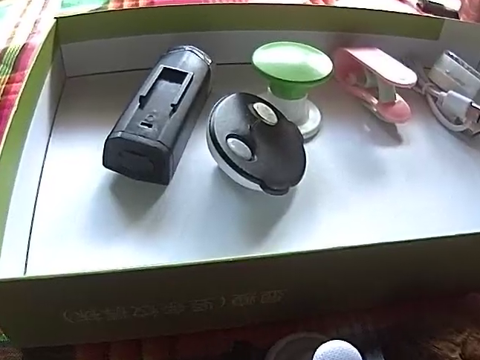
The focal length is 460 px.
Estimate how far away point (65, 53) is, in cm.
18.5
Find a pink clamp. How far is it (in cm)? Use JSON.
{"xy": [376, 82], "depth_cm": 20.3}
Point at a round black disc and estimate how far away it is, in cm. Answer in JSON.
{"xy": [258, 143], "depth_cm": 15.6}
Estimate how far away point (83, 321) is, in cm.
11.0
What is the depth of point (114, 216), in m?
0.149
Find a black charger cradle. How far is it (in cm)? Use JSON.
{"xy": [157, 112], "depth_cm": 15.6}
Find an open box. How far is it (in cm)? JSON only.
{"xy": [173, 306], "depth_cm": 11.4}
